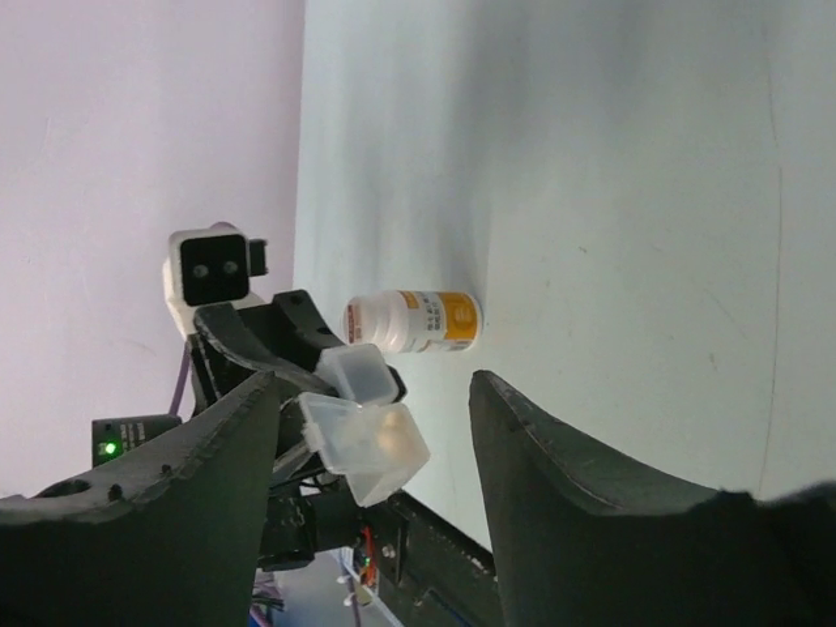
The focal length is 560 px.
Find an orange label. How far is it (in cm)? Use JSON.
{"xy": [460, 316], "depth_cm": 44.9}
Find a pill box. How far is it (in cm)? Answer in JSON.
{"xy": [366, 446], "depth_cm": 21.0}
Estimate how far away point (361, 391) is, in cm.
22.0
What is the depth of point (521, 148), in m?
0.421
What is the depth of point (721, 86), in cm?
29.0
